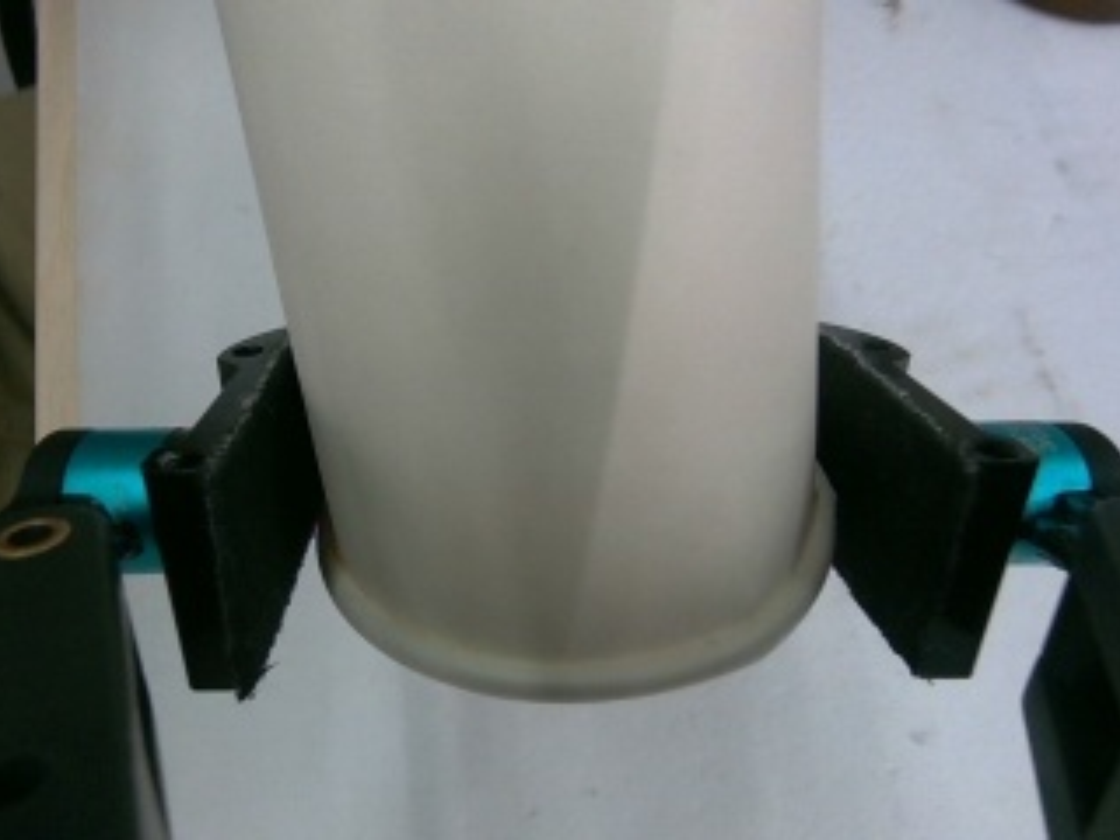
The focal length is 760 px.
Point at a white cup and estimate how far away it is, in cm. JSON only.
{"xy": [537, 159], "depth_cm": 6.4}
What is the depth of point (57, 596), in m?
0.062
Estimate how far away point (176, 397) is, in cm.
19.2
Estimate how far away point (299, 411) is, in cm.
10.0
